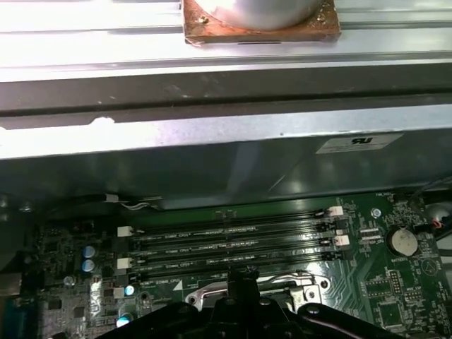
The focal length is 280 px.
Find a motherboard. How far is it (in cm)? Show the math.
Location: (358, 254)
Edge pixels: (40, 267), (441, 263)
Apparent span = √((441 − 40)² + (267 − 263)²) = 401 px
Physical span ≈ 29.6 cm
Depth = focal length × physical span ÷ apparent span = 280 × 29.6 ÷ 401 = 20.7 cm
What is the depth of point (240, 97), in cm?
6.8
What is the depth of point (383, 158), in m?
0.14
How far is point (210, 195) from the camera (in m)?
0.18
